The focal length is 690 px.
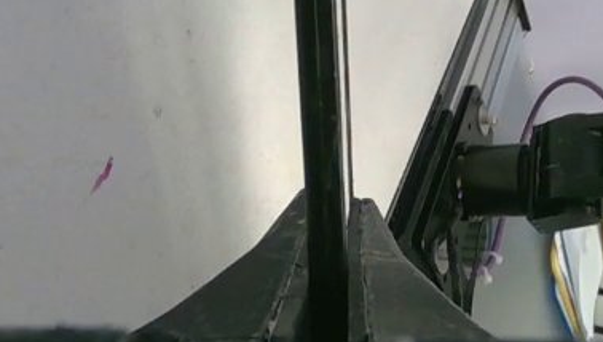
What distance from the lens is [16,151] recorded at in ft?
0.834

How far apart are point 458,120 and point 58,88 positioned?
0.404 metres

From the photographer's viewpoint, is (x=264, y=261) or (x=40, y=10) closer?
(x=264, y=261)

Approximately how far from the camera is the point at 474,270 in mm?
612

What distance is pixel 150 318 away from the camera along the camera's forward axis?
1.003 feet

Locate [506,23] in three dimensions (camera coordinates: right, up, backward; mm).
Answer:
(230, 165, -747)

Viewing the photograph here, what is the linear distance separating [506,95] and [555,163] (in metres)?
0.236

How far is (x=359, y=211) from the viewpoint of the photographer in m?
0.131

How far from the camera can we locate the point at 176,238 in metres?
0.320

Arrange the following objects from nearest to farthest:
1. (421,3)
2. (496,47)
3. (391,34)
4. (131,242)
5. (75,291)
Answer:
1. (75,291)
2. (131,242)
3. (391,34)
4. (421,3)
5. (496,47)

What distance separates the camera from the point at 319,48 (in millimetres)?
95

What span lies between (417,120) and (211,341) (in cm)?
48.2

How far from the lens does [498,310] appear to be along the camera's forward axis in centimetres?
68.8

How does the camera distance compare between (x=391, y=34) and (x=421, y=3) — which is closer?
(x=391, y=34)

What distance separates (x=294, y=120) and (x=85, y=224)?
154 millimetres

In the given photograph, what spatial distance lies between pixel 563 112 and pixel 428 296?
2.774 feet

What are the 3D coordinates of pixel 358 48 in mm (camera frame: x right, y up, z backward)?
(39, 84, -466)

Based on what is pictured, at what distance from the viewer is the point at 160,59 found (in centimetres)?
31.3

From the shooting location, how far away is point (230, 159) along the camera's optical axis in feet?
1.155

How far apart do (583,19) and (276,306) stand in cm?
78.2

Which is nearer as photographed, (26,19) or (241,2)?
(26,19)

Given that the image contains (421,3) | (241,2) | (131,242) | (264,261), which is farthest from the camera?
(421,3)

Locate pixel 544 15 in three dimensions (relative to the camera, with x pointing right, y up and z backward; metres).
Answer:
(0.288, 0.184, -0.785)
